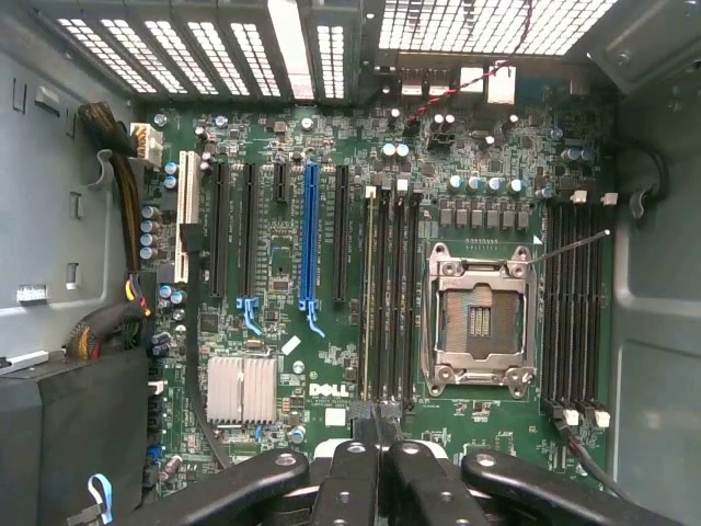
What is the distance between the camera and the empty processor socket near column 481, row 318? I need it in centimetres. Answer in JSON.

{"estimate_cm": 29.0}

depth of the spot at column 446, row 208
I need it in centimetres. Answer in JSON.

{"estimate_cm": 28.8}

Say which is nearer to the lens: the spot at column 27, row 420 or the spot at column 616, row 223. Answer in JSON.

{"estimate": "spot at column 27, row 420"}

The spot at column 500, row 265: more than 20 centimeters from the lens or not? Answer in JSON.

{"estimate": true}

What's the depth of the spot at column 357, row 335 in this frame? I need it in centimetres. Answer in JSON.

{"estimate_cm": 29.2}

